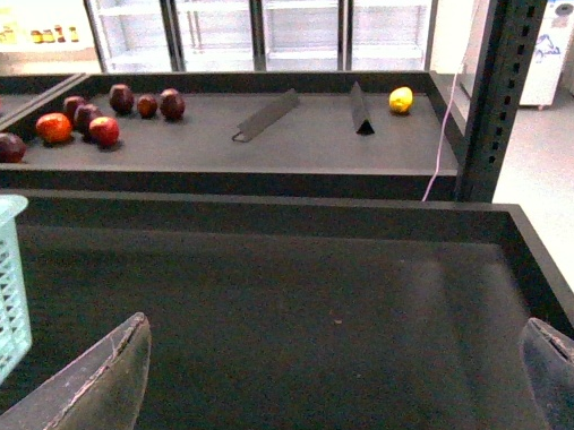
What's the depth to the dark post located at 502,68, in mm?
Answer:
656 millimetres.
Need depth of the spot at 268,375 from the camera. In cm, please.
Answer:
57.2 centimetres.
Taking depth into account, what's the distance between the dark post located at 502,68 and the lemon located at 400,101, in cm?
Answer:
67.1 centimetres.
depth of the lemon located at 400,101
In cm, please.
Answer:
131.6 centimetres.
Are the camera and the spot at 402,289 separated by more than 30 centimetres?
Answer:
Yes.
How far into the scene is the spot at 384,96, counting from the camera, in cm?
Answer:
147.5 centimetres.
